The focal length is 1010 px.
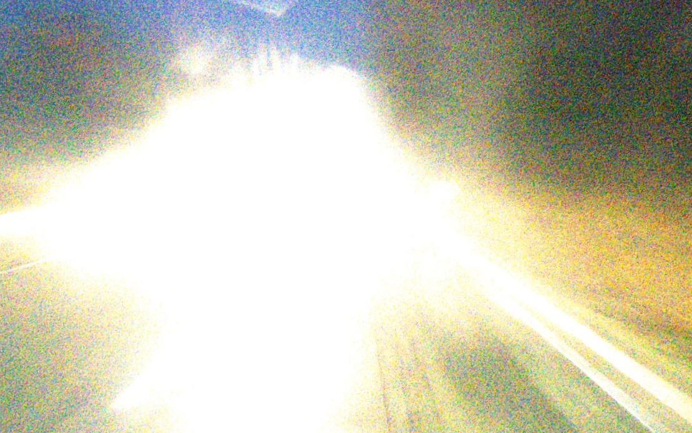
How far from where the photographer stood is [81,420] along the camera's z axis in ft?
21.3

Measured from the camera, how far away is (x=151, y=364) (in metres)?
8.21

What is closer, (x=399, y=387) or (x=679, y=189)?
(x=399, y=387)

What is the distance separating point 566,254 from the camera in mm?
17382

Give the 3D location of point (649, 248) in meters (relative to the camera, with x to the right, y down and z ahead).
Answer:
(4.43, 0.45, 14.62)

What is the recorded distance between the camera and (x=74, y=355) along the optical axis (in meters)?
8.92

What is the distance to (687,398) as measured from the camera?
690cm

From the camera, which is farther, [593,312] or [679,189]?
[679,189]

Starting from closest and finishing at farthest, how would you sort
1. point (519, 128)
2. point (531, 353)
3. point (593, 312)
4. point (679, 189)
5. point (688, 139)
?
point (531, 353), point (593, 312), point (679, 189), point (688, 139), point (519, 128)

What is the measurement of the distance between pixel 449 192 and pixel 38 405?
27.9 metres

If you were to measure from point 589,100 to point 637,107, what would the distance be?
26.2 ft

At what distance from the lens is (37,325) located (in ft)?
34.3

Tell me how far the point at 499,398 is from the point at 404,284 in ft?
23.3

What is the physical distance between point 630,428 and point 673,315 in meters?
4.73

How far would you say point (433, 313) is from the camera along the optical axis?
38.3 feet

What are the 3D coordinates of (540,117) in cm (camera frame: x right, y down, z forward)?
(775, -375, 3986)

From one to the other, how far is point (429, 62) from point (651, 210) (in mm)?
40014

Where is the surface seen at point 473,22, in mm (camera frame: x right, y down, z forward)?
(5001, -7248, 39113)

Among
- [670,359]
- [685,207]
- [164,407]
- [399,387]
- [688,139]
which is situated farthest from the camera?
[688,139]

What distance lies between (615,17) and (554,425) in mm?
19848

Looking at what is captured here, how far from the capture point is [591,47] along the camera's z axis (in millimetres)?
27008

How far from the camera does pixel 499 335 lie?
33.7 feet
